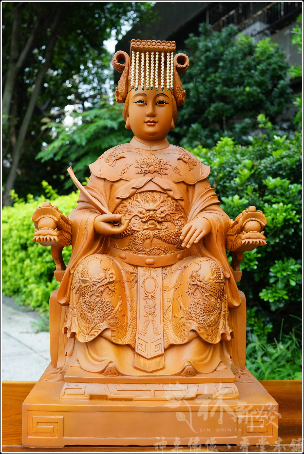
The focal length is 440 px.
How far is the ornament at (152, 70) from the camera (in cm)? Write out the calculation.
Edge pixels: (152, 51), (151, 89)
True size ≈ 8.9 cm
Apparent size = √((152 - 151)² + (89 - 51)²) = 38 px
Distance = focal length × true size / apparent size = 440 × 8.9 / 38 = 103.1 cm
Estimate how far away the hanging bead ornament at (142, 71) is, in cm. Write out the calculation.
Edge pixels: (142, 52), (142, 90)
True size ≈ 8.8 cm
Apparent size = 90 - 52 = 38 px
Distance = focal length × true size / apparent size = 440 × 8.8 / 38 = 101.9 cm
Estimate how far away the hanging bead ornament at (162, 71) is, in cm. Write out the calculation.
Edge pixels: (163, 52), (162, 90)
True size ≈ 9.1 cm
Apparent size = √((163 - 162)² + (90 - 52)²) = 38 px
Distance = focal length × true size / apparent size = 440 × 9.1 / 38 = 105.4 cm
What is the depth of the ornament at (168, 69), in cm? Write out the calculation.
Edge pixels: (168, 52), (167, 90)
True size ≈ 9.1 cm
Apparent size = √((168 - 167)² + (90 - 52)²) = 38 px
Distance = focal length × true size / apparent size = 440 × 9.1 / 38 = 105.4 cm
